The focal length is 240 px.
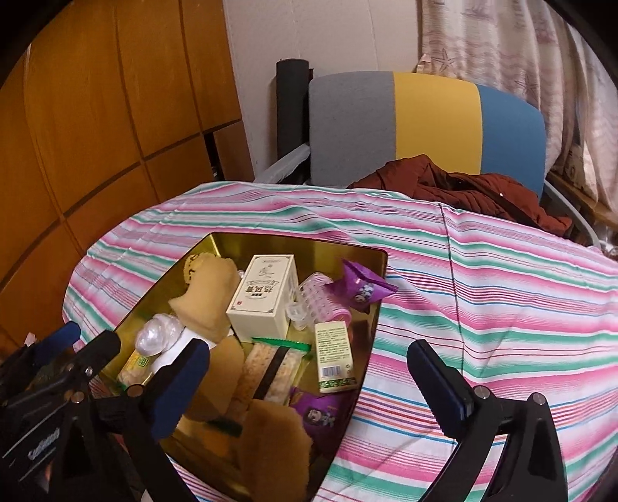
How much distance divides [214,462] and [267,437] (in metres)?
0.106

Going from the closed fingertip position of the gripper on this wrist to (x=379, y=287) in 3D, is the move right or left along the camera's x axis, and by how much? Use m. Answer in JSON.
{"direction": "right", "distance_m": 0.063}

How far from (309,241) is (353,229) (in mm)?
114

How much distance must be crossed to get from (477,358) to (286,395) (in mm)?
199

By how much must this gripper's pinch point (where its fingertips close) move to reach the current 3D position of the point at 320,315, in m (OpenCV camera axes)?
(0.012, 0.008, 0.102)

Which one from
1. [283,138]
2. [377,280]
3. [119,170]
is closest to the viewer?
[377,280]

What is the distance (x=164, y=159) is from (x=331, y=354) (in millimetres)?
972

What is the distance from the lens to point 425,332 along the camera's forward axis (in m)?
0.224

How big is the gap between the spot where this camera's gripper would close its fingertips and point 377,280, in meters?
0.099

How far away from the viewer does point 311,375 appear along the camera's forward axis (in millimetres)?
209

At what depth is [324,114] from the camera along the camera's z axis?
85.3cm

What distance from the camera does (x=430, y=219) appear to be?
384 millimetres

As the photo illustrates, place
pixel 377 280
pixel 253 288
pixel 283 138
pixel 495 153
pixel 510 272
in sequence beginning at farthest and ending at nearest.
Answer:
pixel 283 138, pixel 495 153, pixel 510 272, pixel 253 288, pixel 377 280

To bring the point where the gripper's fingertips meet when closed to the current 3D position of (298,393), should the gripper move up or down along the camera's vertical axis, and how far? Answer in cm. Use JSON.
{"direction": "down", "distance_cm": 6.6}

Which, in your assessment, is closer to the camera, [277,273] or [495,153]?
[277,273]

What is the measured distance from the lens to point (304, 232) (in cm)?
39.1

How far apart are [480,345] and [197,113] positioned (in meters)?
1.253

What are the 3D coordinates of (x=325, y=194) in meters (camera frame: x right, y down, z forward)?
(0.040, -0.164, 0.494)

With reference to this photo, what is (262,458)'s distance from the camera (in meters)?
0.101

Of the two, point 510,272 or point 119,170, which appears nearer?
point 510,272

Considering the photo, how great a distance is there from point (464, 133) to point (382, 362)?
37.47 inches

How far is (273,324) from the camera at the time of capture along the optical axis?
0.706ft

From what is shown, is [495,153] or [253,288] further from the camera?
[495,153]

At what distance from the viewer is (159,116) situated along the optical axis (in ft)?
2.158

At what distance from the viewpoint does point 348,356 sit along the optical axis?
0.189m

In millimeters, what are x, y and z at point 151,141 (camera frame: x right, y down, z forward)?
(-597, -495, 666)

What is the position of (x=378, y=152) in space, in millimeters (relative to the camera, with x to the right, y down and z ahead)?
(290, -479, 851)
